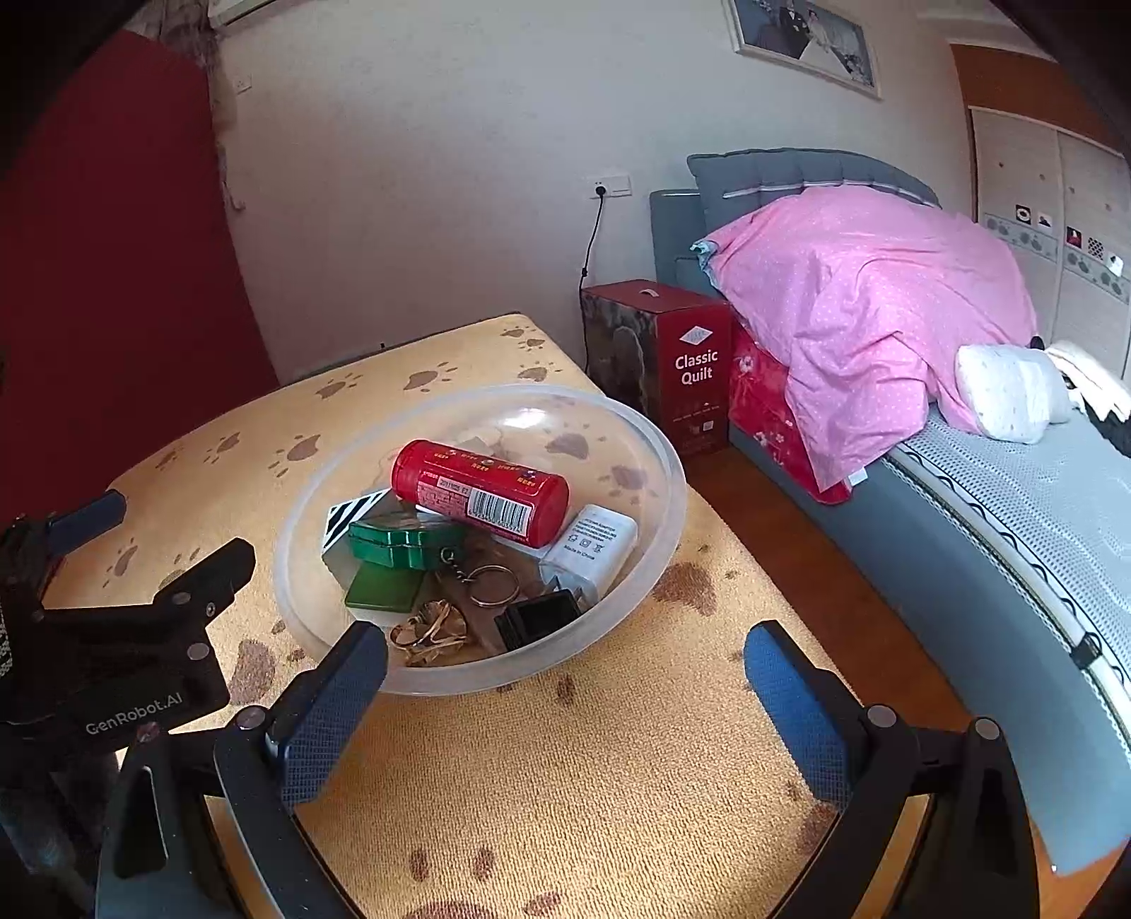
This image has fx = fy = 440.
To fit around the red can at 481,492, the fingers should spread 32 mm.
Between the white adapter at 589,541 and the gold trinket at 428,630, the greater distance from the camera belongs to the white adapter.
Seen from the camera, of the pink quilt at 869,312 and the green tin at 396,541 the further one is the pink quilt.
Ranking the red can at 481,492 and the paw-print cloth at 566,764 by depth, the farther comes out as the red can.
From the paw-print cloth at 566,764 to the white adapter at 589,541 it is 98 mm.
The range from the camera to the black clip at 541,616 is 164 mm.
